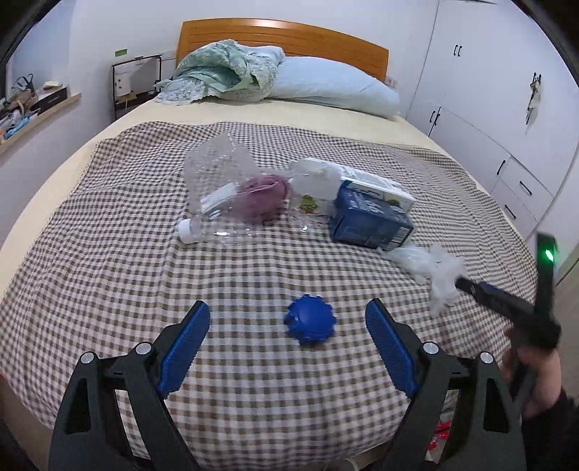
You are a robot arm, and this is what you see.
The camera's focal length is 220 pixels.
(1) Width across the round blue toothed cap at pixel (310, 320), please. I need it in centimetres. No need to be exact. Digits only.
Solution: 5
